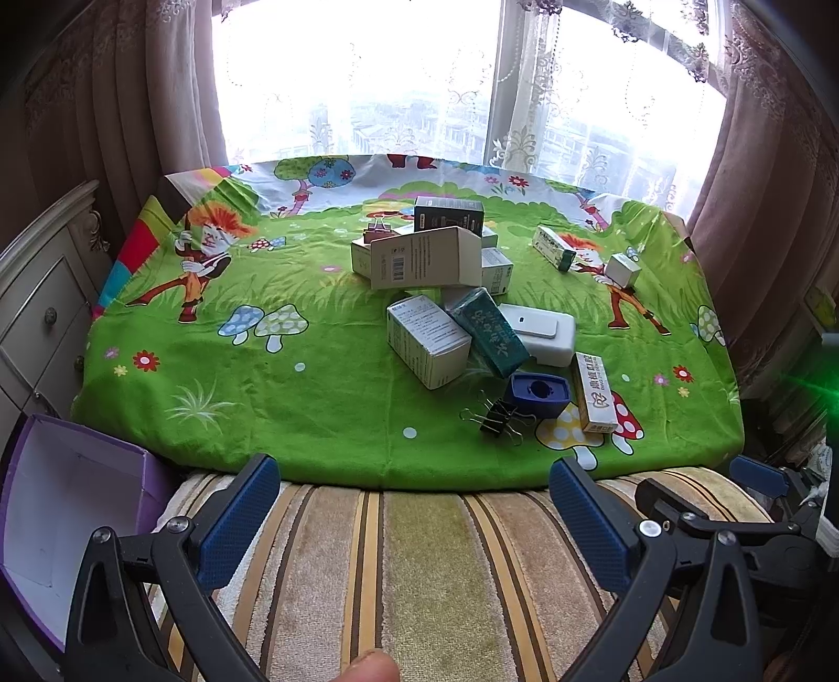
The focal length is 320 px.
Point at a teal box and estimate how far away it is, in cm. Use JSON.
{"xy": [491, 333], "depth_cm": 24.7}
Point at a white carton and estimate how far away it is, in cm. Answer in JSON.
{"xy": [428, 347], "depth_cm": 24.1}
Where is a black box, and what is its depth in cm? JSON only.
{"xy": [449, 214], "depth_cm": 35.3}
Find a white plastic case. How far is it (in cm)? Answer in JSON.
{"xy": [543, 333], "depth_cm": 27.9}
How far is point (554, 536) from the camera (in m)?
0.15
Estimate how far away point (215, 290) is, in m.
0.35
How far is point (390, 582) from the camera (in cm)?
12.1
